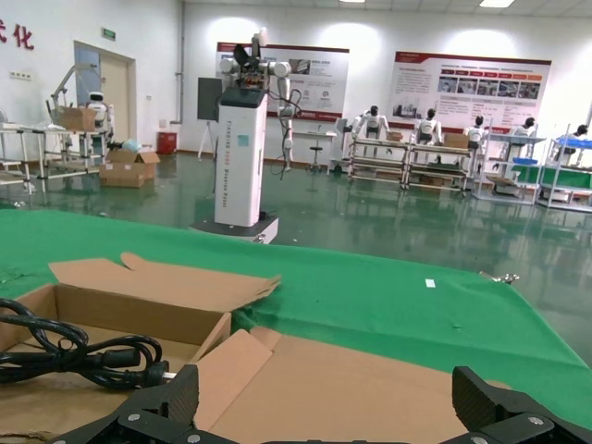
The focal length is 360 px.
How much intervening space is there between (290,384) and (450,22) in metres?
6.994

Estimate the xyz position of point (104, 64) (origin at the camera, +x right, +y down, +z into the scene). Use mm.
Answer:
(-3080, -2553, 5725)

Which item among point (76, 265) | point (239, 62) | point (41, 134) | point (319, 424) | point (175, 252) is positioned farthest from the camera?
point (41, 134)

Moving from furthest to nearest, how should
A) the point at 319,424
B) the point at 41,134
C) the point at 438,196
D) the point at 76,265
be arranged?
1. the point at 438,196
2. the point at 41,134
3. the point at 76,265
4. the point at 319,424

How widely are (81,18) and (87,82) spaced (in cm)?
87.4

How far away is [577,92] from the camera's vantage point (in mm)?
5734

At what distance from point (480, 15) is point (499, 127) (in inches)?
71.69

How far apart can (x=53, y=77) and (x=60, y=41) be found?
519 millimetres

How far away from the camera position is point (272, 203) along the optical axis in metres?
4.383

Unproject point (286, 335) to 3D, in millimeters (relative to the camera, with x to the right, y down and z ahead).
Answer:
(-16, 151, 492)

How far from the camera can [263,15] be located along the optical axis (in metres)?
6.366

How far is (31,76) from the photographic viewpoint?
15.568 ft

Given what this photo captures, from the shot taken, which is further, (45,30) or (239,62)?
(45,30)

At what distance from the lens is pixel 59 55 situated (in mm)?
5032

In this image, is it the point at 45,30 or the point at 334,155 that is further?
the point at 334,155

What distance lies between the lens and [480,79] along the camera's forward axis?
596.4 cm

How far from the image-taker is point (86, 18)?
5.266 m

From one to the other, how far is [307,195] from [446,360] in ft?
14.736

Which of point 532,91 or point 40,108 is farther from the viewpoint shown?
point 532,91

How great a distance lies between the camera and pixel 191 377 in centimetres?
14.2

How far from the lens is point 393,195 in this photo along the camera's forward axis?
5342mm

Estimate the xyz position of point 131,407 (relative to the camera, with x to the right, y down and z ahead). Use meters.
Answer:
(-0.053, 0.058, 0.114)

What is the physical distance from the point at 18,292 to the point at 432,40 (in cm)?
683.8
